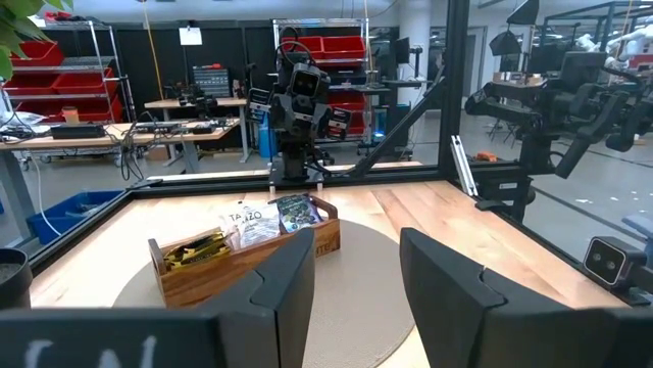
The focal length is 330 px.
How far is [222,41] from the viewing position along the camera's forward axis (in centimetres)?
425.5

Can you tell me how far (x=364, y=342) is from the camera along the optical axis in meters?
0.32

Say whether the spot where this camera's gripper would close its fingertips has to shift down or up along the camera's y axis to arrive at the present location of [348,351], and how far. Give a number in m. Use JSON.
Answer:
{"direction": "down", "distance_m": 0.138}

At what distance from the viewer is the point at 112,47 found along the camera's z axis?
409.7cm

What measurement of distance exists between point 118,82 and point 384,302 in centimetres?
473.1

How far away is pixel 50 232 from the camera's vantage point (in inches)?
90.23

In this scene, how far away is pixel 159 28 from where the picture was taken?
4165mm

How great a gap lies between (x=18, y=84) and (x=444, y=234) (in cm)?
518.2

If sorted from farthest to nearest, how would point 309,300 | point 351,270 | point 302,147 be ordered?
point 302,147 > point 351,270 > point 309,300

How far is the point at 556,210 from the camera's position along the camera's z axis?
263.4cm

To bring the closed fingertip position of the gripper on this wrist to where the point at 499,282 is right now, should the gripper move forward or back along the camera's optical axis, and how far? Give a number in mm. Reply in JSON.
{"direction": "back", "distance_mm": 42}

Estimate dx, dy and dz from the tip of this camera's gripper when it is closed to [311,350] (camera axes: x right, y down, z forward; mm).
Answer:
(-27, 138, 208)

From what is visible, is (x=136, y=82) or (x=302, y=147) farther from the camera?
(x=136, y=82)

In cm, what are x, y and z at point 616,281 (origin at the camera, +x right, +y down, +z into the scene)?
(32.9, 10.8, 37.4)

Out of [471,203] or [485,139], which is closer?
[471,203]

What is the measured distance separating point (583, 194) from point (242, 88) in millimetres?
3806

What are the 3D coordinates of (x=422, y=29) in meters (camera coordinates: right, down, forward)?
(1.269, -2.134, 4.451)

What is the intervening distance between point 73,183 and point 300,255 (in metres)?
3.95

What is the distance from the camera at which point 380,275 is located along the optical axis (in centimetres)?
43.1

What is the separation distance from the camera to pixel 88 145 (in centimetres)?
185.7

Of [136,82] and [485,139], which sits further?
[136,82]

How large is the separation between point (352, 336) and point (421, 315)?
27.1cm

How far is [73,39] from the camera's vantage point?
4001mm

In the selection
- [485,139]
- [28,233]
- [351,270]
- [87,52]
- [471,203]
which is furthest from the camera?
[87,52]

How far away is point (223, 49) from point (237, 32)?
282 mm

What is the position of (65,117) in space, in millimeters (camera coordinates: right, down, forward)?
(-1867, -494, 2316)

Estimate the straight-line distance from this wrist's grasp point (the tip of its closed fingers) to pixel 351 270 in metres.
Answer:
0.35
